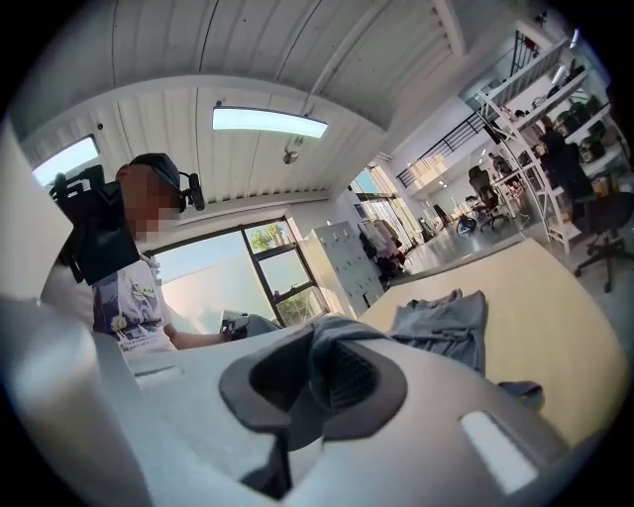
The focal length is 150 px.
Say the depth of point (431,135). (in metres) Leave out the unit. -> 4.48
Is the garment at (445,322) in excess of 0.2 meters from the lens? -> Yep.
Work out how far the garment at (445,322) is from point (402,334). (in metres) Leave out the unit. -> 0.16
Give the 3D distance separating point (212,193) and point (415,324). (in metres) Leave out the unit. -> 2.70
